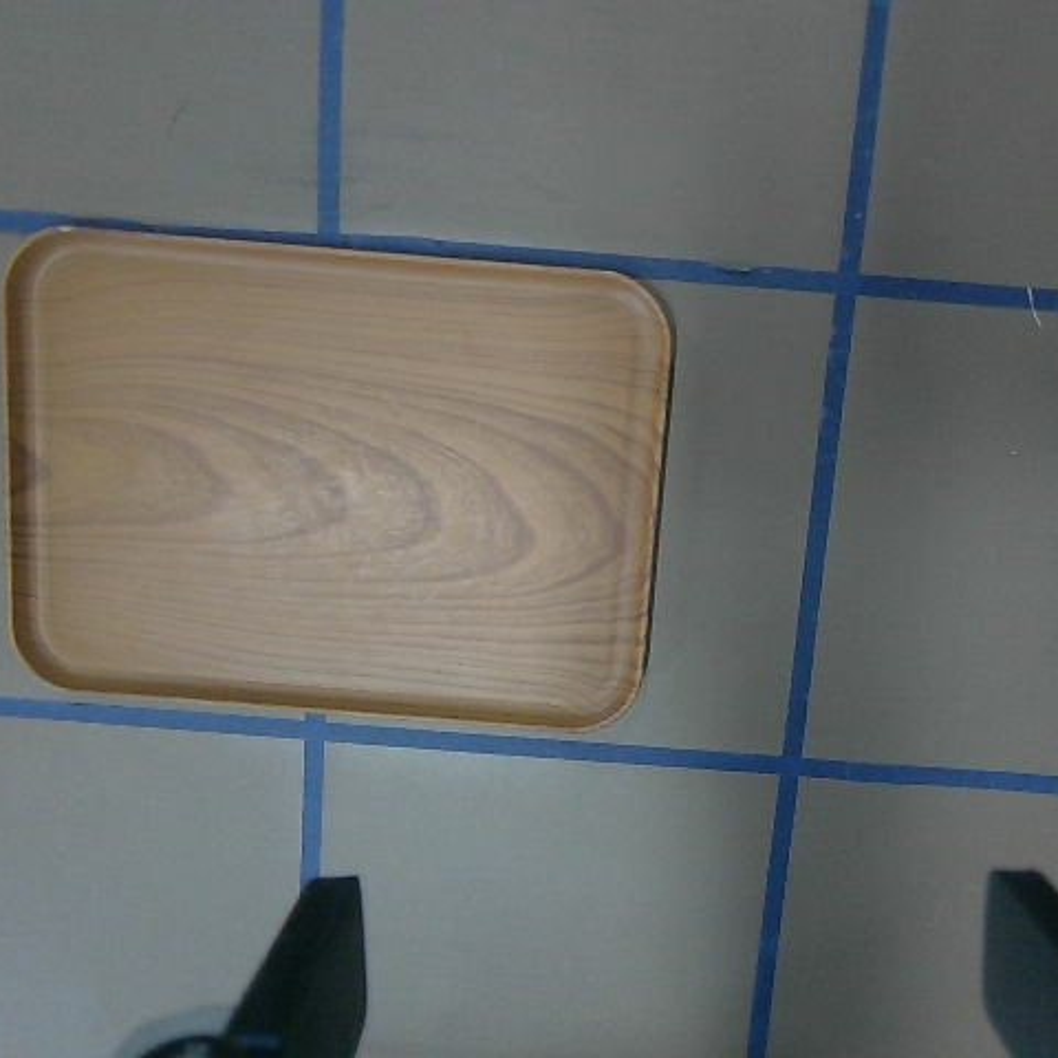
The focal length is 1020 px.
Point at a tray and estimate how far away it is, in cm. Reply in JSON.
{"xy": [320, 479], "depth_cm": 49.2}
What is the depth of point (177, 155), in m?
0.465
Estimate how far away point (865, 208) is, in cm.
46.9
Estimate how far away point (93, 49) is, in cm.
45.7
